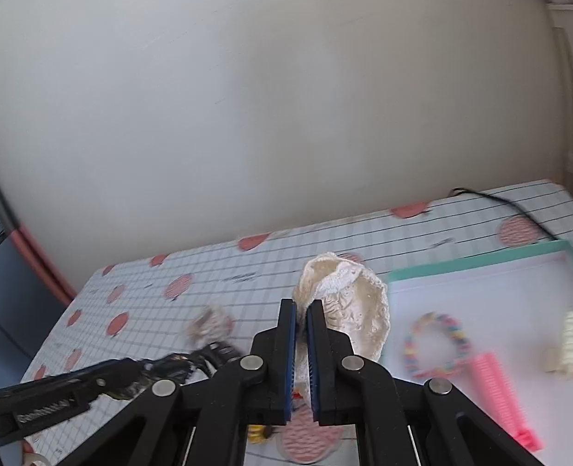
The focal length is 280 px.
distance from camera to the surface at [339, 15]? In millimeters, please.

331

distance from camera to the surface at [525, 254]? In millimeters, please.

229

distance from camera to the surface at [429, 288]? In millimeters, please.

283

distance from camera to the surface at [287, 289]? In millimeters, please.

395

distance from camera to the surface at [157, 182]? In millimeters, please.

642

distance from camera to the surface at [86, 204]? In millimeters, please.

799

